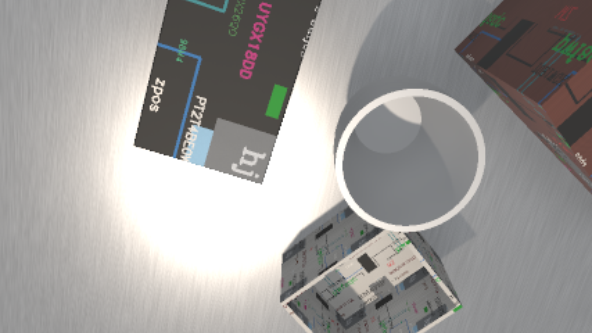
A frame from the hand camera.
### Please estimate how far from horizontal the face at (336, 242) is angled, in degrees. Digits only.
90

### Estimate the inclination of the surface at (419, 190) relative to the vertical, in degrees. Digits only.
6

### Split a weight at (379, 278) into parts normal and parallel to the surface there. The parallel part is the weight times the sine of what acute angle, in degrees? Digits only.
0

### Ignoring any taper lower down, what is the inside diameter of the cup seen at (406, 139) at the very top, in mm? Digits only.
64

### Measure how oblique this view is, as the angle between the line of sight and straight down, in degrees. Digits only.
18

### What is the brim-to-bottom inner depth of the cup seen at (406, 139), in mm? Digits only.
80

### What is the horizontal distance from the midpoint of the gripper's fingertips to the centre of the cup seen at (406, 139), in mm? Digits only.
57

